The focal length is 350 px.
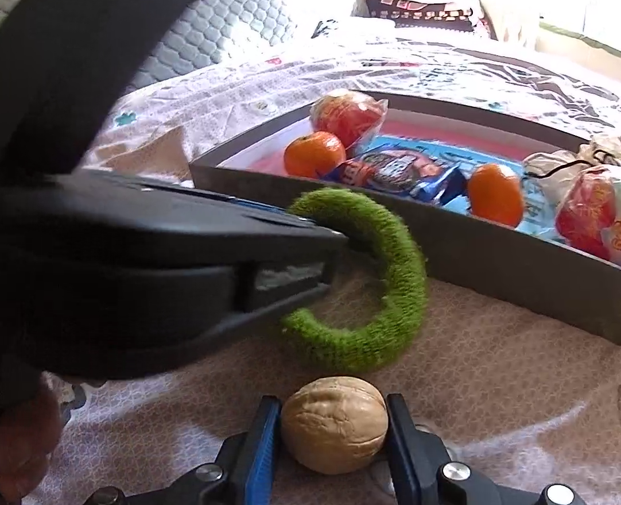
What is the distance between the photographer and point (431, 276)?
0.160 m

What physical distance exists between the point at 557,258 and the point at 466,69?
1.926 ft

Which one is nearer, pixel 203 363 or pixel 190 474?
pixel 190 474

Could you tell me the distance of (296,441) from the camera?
9.2 centimetres

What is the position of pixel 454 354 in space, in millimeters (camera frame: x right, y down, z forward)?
(55, 38, 123)

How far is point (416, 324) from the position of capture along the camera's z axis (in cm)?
12.2

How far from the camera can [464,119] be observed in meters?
0.309

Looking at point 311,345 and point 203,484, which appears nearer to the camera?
point 203,484

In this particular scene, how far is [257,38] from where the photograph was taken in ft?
3.187

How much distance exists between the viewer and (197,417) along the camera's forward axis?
11.7 cm

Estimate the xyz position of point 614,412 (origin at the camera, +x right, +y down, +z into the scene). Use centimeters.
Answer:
(11.9, 5.6, 8.8)

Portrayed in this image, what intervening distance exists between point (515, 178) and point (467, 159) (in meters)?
0.104

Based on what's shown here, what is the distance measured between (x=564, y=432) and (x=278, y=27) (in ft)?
4.230

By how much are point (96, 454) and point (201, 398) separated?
0.051 metres

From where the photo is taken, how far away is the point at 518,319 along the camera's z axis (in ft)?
0.428

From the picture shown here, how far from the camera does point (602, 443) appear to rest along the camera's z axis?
0.266ft

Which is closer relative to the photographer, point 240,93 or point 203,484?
point 203,484

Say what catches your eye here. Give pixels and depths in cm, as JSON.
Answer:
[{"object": "walnut", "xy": [334, 424], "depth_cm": 8.9}]
